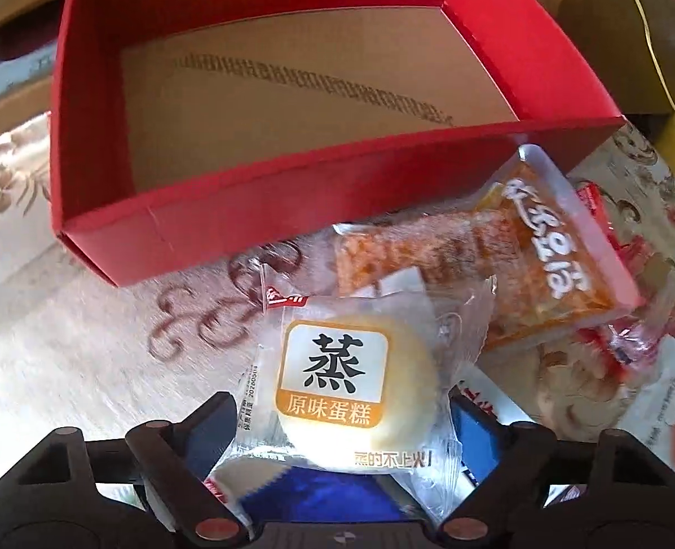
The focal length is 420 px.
(1) Point <313, 498> and point <419, 127>: distance in centimetres?
Solution: 20.9
(2) How far into the scene is point <73, 416>, counting from the camera in centimetres?
Solution: 16.0
(3) depth of point <481, 68>
In centimetres, please.
Solution: 27.1
